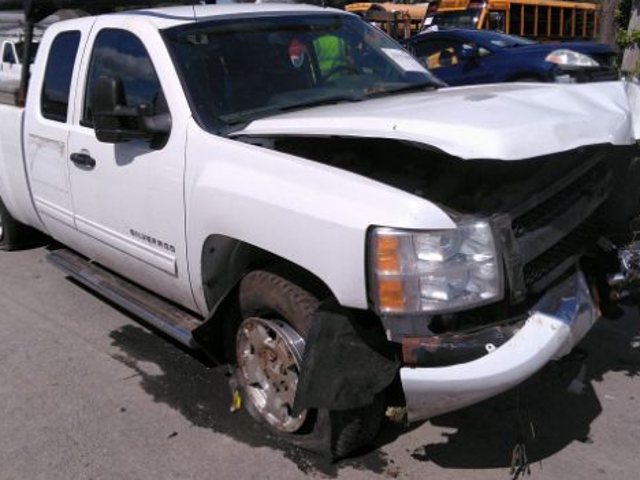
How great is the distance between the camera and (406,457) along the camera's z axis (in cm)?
331

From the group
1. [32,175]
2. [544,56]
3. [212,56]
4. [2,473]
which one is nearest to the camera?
[2,473]

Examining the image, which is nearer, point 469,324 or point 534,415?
point 469,324

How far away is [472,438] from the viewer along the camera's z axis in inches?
135

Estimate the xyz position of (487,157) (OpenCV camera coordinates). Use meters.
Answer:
(0.60, -0.29, 2.56)

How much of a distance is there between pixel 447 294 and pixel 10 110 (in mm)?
4035

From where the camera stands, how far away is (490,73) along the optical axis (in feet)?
37.5

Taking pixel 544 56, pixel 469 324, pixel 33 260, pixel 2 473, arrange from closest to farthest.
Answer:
pixel 469 324
pixel 2 473
pixel 33 260
pixel 544 56

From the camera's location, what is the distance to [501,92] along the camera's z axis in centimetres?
344

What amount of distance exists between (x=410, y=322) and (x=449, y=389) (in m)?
0.28

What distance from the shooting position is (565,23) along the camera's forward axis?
3012 cm

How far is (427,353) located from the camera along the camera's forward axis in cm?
262

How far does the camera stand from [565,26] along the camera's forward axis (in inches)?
1186

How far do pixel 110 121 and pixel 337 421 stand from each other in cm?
187

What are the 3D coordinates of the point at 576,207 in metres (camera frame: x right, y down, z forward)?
(1.17, -0.15, 3.29)

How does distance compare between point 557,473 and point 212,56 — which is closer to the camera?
point 557,473

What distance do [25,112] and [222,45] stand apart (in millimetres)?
1924

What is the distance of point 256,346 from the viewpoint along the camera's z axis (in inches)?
133

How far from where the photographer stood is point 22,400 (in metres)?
3.87

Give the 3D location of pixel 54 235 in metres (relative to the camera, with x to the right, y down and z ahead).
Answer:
(-1.98, -0.03, 5.27)

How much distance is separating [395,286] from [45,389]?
7.88ft

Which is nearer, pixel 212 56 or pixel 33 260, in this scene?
pixel 212 56

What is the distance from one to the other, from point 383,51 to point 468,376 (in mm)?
2630
